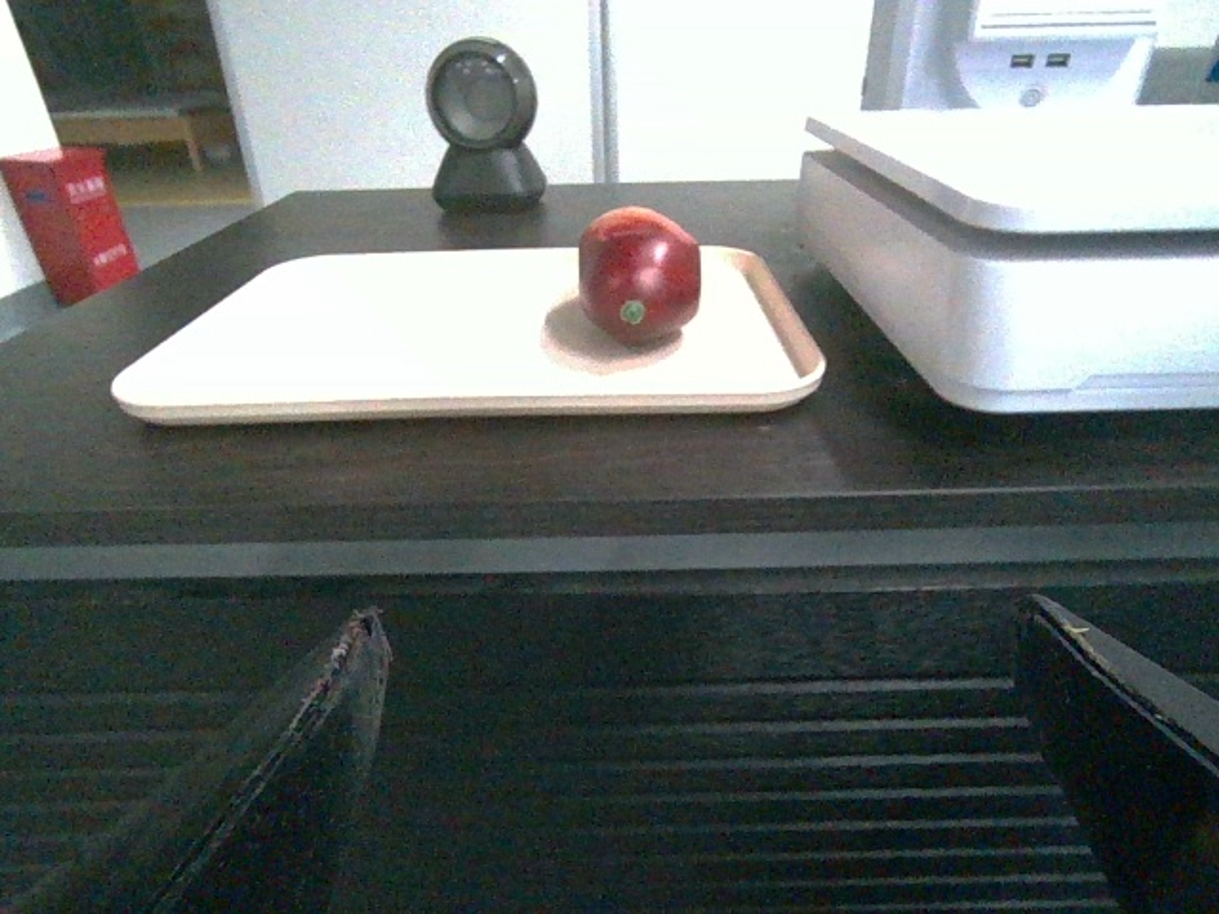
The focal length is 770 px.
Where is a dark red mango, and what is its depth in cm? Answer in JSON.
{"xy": [640, 275], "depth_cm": 35.0}
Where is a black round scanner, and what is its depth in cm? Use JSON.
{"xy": [490, 124], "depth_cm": 65.8}
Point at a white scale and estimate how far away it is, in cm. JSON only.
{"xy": [1008, 248], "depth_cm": 25.8}
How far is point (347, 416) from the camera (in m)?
0.323
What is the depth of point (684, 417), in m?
0.324
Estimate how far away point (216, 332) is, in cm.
40.8
